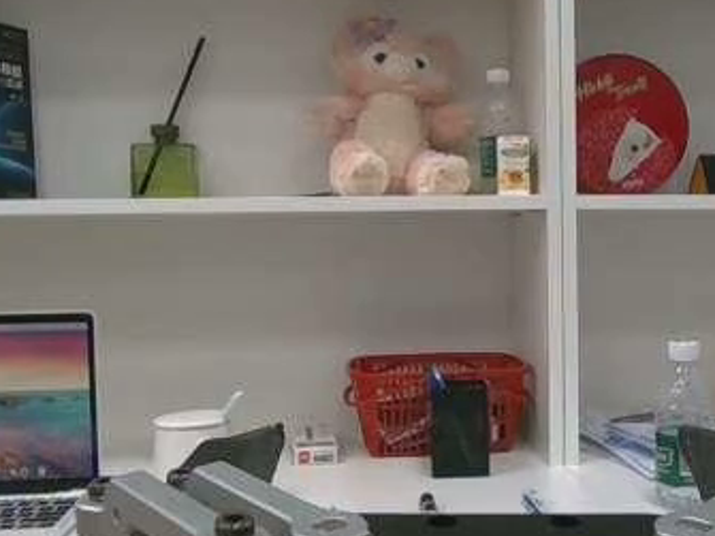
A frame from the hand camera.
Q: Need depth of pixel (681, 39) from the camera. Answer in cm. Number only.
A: 126.0
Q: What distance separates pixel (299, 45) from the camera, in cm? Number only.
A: 125.0
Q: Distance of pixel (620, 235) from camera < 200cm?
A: yes
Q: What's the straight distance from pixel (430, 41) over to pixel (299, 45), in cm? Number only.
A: 19.6
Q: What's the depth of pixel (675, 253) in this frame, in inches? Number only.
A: 50.0
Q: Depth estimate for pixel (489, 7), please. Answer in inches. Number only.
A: 49.4
